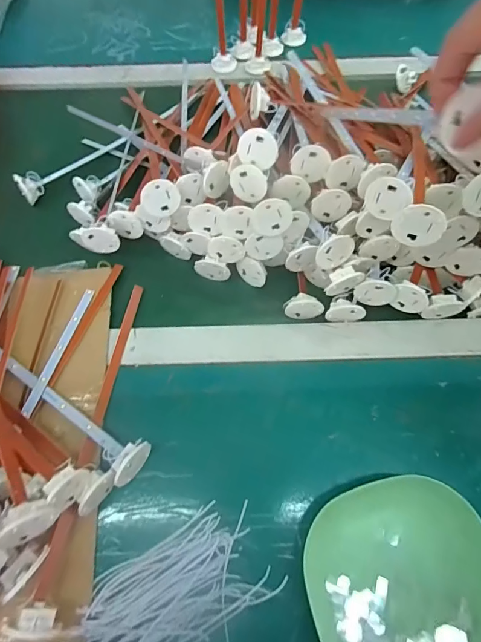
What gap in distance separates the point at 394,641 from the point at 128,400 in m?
0.280

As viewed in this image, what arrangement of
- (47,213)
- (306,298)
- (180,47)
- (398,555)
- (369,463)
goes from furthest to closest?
(180,47)
(47,213)
(306,298)
(369,463)
(398,555)

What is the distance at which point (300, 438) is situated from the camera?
1.174 ft

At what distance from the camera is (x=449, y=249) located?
371 mm

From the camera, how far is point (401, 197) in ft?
1.039

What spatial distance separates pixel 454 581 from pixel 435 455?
3.54 inches

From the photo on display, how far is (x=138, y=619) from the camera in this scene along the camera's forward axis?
1.021 ft

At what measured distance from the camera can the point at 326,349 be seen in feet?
1.277

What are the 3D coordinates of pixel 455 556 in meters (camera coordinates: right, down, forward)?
(0.165, 0.180, 0.314)

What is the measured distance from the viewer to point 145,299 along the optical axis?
41.8 cm

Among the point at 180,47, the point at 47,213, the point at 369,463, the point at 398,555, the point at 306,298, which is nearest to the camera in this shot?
the point at 398,555

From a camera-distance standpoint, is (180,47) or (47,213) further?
(180,47)

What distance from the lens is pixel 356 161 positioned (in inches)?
14.16

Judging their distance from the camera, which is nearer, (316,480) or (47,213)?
(316,480)

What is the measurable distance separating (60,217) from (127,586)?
1.324ft

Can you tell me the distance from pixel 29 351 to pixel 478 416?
17.01 inches

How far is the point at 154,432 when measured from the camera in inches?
14.25

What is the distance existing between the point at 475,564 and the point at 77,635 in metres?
0.302

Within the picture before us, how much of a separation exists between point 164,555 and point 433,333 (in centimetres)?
32.2

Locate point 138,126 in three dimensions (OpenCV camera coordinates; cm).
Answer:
(-14.2, -27.1, 51.8)

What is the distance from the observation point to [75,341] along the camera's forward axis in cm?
38.8

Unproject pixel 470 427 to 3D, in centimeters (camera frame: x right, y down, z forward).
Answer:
(20.9, 9.5, 36.2)
